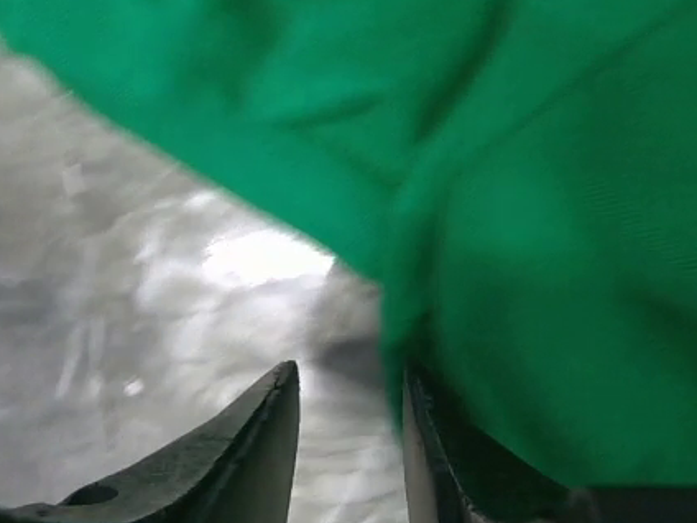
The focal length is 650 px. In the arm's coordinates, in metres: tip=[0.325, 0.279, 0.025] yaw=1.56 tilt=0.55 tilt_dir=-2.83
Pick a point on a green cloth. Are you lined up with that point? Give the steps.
Green cloth: at (590, 132)
Going straight down, the gripper lands at: (357, 362)
Gap right in the image ~ 0.046 m
Gap up in the image ~ 0.058 m
Image right, in the arm's axes = (cos(yaw), sin(yaw)) = (cos(1.56), sin(1.56)) = (0.011, 1.000)
Image up, in the arm's axes = (-sin(yaw), cos(yaw)) = (-1.000, 0.011)
Move = gap right * image right + gap up * image up = 0.046 * (0.011, 1.000) + 0.058 * (-1.000, 0.011) = (-0.057, 0.047) m
Goal = tip + move = (0.325, 0.279) + (-0.057, 0.047) = (0.268, 0.326) m
Distance to move = sqrt((-0.057)**2 + 0.047**2) = 0.074 m
Lined up (within 0.02 m)? 0.074 >= 0.02, so no
